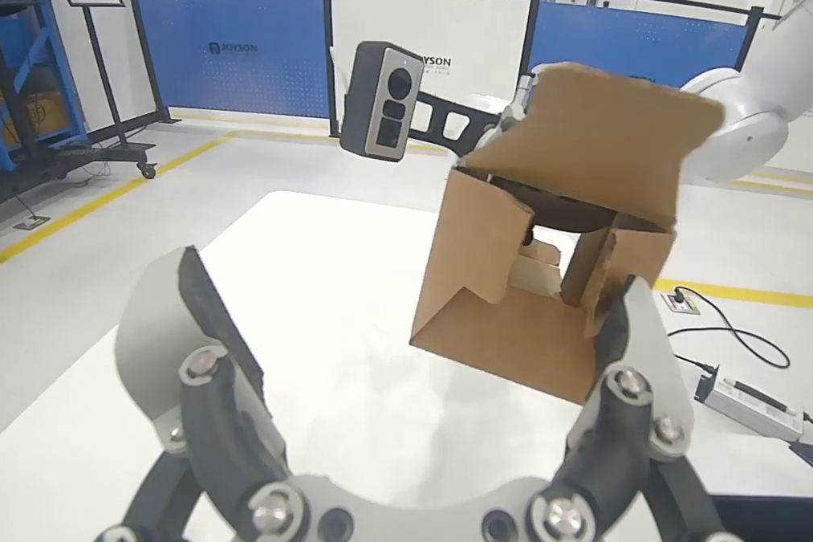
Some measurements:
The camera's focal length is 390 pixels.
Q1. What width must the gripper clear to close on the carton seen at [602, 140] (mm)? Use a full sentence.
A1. The width of the carton seen at [602, 140] is 77 millimetres.

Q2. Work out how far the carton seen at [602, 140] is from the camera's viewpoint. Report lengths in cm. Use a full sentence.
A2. The distance from the camera to the carton seen at [602, 140] is 9.2 centimetres.

